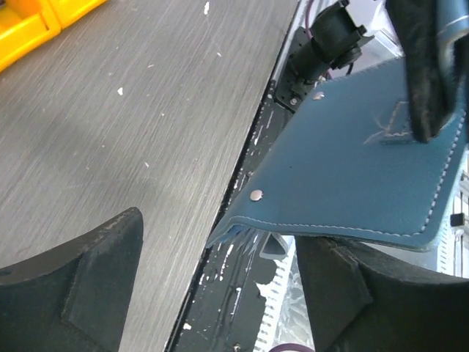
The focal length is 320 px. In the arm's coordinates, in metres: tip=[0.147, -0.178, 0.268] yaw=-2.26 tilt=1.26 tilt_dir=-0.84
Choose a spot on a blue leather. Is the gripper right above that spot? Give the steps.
Blue leather: at (355, 183)
Going straight down, the gripper lands at: (125, 261)
Error right in the image ~ 0.029 m
Error up in the image ~ 0.002 m
Image right, in the arm's axes = (cos(yaw), sin(yaw)) = (cos(-2.26), sin(-2.26)) = (-0.636, -0.772)
Image up, in the arm's axes = (-sin(yaw), cos(yaw)) = (0.772, -0.636)
Move = error right * image right + error up * image up = 0.029 * (-0.636, -0.772) + 0.002 * (0.772, -0.636) = (-0.017, -0.024) m
Goal = tip + move = (0.147, -0.178) + (-0.017, -0.024) = (0.130, -0.202) m
Length of the move = sqrt((-0.017)**2 + (-0.024)**2) = 0.029 m
Lined up (within 0.02 m)? 0.029 >= 0.02, so no
